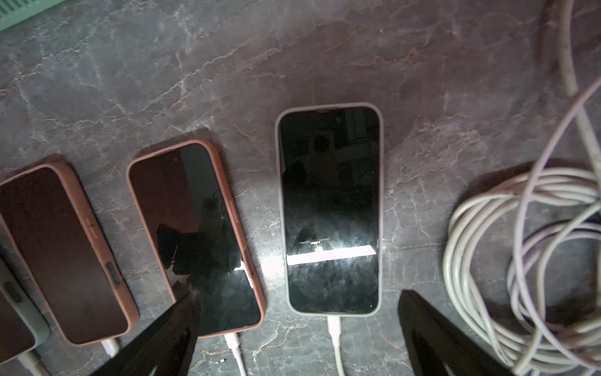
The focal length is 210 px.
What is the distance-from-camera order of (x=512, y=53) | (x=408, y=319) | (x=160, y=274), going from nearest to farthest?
1. (x=408, y=319)
2. (x=512, y=53)
3. (x=160, y=274)

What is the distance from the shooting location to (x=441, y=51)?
5.58 inches

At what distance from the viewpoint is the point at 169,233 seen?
0.17 metres

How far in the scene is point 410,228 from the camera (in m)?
0.16

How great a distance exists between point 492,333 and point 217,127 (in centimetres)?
24.2

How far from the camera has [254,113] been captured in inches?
6.25

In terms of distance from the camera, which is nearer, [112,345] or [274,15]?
[274,15]

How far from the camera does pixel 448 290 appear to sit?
155 mm

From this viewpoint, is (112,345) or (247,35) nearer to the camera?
(247,35)

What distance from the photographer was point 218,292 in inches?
6.85

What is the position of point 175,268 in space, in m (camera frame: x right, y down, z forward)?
(-0.100, 0.065, 0.173)

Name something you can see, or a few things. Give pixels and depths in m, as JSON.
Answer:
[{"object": "white-cased phone", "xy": [330, 208], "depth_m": 0.154}]

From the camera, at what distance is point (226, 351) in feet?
0.64

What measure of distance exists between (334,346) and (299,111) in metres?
0.18

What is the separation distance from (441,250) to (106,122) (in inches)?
11.03

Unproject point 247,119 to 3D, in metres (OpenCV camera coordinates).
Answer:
(-0.037, -0.046, 0.160)

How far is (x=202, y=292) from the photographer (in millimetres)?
175

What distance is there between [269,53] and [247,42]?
0.056 feet
